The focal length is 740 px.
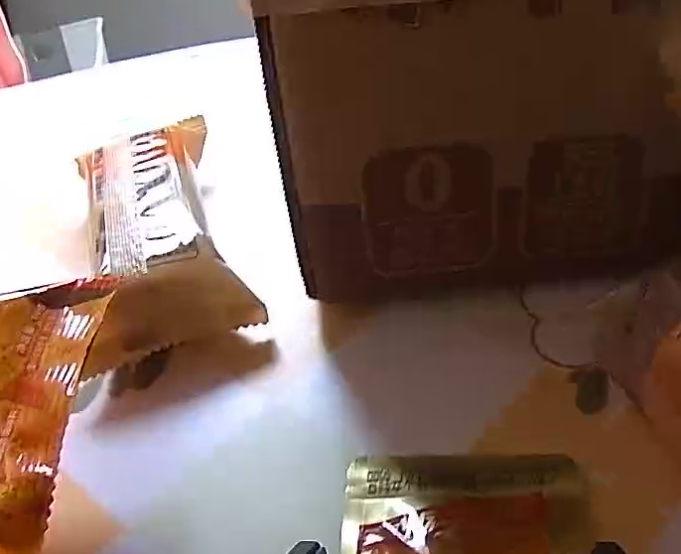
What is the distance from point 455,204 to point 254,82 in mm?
215

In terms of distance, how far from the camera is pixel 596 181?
199 mm

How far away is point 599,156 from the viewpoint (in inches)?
7.63

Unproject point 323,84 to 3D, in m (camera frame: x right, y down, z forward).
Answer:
(-0.005, -0.048, 0.182)

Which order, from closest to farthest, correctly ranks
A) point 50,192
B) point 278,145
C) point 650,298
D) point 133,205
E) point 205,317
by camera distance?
point 650,298 → point 278,145 → point 205,317 → point 133,205 → point 50,192

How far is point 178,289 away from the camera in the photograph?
0.219 meters

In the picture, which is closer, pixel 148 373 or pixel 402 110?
pixel 402 110

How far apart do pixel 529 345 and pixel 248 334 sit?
8.6 cm

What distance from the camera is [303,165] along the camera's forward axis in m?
0.196

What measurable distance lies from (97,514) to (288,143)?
111 mm

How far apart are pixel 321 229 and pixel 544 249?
66mm

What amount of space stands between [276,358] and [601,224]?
10.4cm

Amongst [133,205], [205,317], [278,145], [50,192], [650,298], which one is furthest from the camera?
[50,192]

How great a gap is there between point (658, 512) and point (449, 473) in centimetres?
5.3

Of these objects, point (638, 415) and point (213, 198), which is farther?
point (213, 198)

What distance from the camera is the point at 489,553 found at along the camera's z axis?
0.148 meters

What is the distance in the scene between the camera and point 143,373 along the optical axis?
0.224 metres

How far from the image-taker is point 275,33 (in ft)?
0.571

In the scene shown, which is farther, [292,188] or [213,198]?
[213,198]

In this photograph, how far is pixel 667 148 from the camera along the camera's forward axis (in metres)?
0.191

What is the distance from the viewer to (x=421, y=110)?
18.6cm

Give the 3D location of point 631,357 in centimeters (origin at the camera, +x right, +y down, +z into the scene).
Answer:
(7.6, 2.0, 18.2)

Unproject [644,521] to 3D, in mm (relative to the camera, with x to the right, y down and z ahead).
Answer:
(72, 58, 159)
